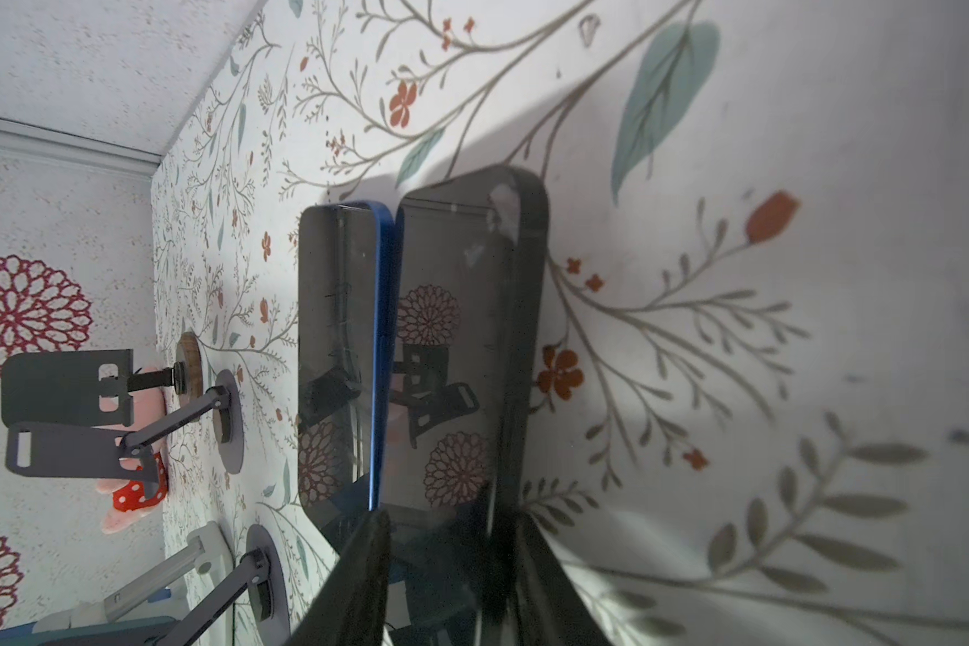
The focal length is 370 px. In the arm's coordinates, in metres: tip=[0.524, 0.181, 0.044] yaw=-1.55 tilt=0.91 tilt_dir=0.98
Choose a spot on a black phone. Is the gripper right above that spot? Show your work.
Black phone: pixel (454, 343)
Spot straight below the gripper: (464, 520)
Offset right in the image ≈ -0.003 m
Offset up in the image ≈ 0.045 m
Image right, in the arm's axes = (cos(yaw), sin(yaw)) = (cos(-1.55), sin(-1.55)) = (0.021, -1.000)
Image up, in the arm's axes = (-sin(yaw), cos(yaw)) = (1.000, 0.021)
Move = offset right × image right + offset up × image up = -0.003 × (0.021, -1.000) + 0.045 × (1.000, 0.021) = (0.045, 0.004) m
Goal = tip + move = (0.524, 0.181) + (0.045, 0.004) = (0.569, 0.185) m
Length of the move = √(0.045² + 0.004²) = 0.045 m
Lined up (within 0.02 m)? 0.045 ≥ 0.02, so no
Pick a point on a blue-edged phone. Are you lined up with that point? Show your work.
Blue-edged phone: pixel (339, 354)
Spot straight below the gripper: (464, 520)
Offset right in the image ≈ -0.077 m
Offset up in the image ≈ 0.038 m
Image right, in the arm's axes = (cos(yaw), sin(yaw)) = (cos(-1.55), sin(-1.55)) = (0.021, -1.000)
Image up, in the arm's axes = (-sin(yaw), cos(yaw)) = (1.000, 0.021)
Move = offset right × image right + offset up × image up = -0.077 × (0.021, -1.000) + 0.038 × (1.000, 0.021) = (0.036, 0.078) m
Goal = tip + move = (0.524, 0.181) + (0.036, 0.078) = (0.560, 0.259) m
Length of the move = √(0.036² + 0.078²) = 0.086 m
Lined up (within 0.02 m)? 0.086 ≥ 0.02, so no
